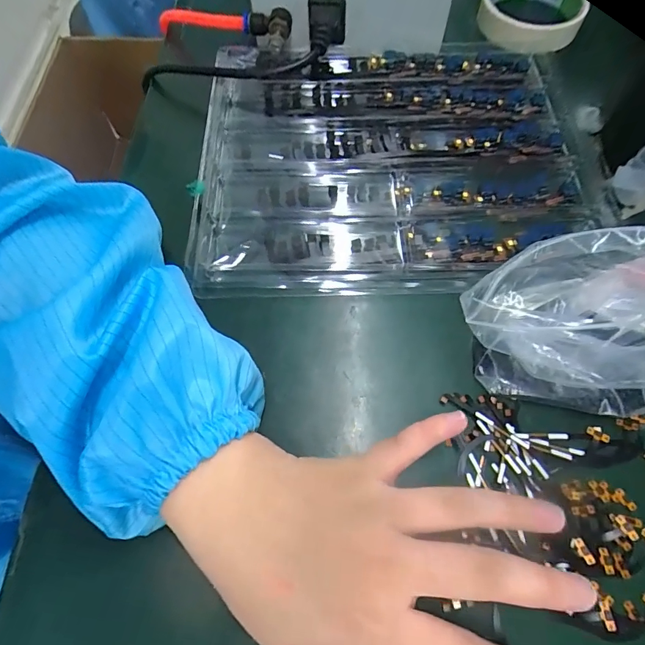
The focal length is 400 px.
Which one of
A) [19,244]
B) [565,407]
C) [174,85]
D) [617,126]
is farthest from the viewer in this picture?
[174,85]

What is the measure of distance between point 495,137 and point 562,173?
5.3 centimetres

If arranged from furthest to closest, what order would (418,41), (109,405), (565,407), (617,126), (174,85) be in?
1. (418,41)
2. (174,85)
3. (617,126)
4. (565,407)
5. (109,405)

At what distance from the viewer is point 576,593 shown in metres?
0.156

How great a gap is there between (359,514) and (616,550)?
13.2cm

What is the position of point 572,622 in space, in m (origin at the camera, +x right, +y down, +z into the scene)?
(0.114, 0.137, 0.183)

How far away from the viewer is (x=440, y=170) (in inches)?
11.01

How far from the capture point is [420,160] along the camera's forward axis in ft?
0.911

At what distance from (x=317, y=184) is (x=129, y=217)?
124 millimetres

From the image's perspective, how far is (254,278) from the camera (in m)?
0.247

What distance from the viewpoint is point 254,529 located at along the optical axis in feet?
0.528

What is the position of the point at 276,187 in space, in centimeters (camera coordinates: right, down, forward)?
(-3.2, -9.6, 28.4)

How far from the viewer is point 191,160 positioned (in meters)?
0.423

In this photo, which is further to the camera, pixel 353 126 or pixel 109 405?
pixel 353 126

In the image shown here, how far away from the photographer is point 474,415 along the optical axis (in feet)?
0.722

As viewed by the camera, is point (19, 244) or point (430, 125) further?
point (430, 125)

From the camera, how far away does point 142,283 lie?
0.622 ft

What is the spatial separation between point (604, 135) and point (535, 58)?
0.322 ft

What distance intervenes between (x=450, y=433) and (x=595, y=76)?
305mm

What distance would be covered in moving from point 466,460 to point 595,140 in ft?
0.827

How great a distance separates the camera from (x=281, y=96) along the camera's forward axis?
310 millimetres

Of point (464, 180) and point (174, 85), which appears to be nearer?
point (464, 180)

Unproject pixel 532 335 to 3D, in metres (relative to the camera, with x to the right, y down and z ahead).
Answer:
(0.107, 0.007, 0.205)
